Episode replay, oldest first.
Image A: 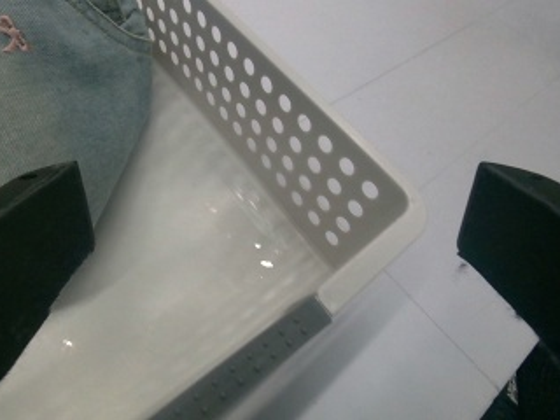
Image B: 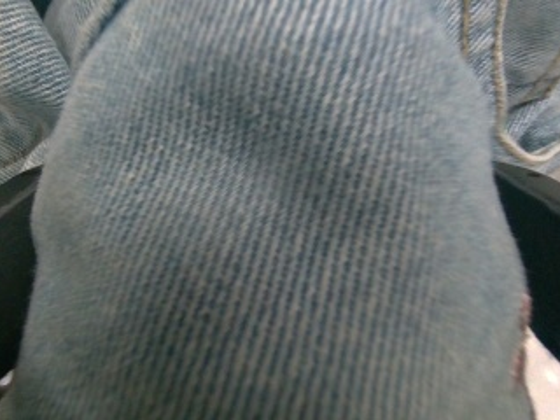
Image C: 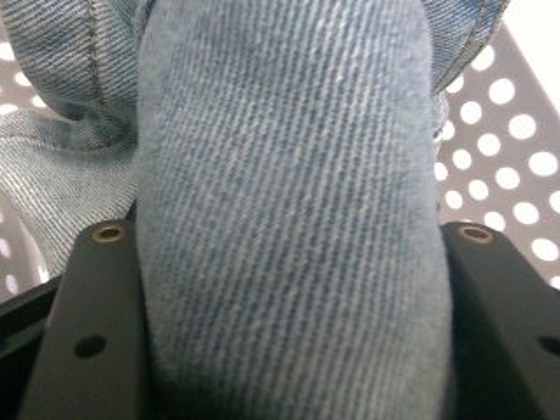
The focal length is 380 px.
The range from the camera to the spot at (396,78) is 0.068 meters.
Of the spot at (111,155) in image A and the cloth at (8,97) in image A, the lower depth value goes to the cloth at (8,97) in image A.
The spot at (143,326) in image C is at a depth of 0.061 meters.
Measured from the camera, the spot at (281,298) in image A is 0.212 meters away.
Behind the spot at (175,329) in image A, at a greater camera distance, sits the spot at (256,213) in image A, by 0.041 meters.
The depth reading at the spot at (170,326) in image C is 0.061 meters.
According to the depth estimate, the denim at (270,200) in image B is 0.054 meters from the camera.
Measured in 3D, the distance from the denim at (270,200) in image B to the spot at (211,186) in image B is 0.009 meters.
